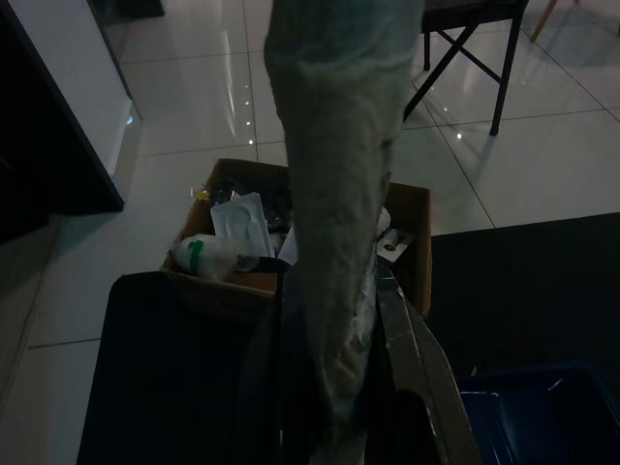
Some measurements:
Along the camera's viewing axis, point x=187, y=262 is 23.6 inches out.
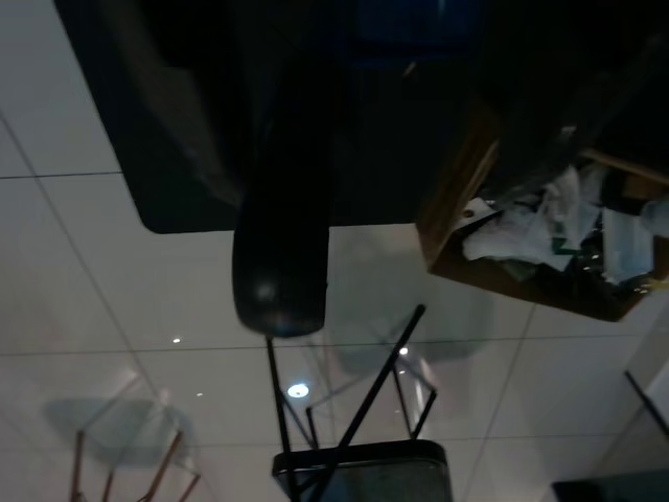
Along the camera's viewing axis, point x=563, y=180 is 26.1 inches out.
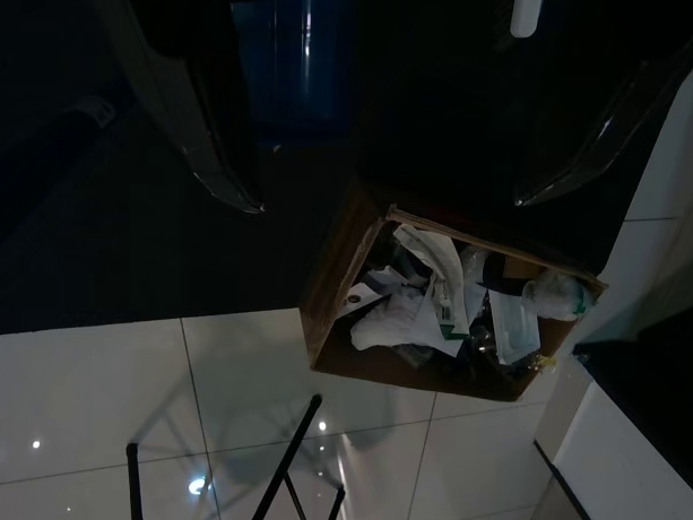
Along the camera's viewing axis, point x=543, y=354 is 30.7 inches out.
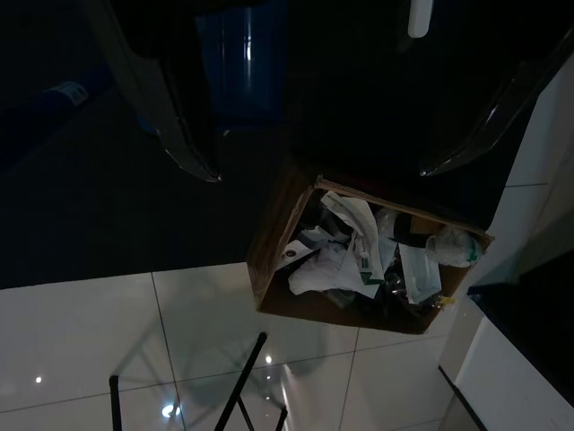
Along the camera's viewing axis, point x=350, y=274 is 27.0 inches out.
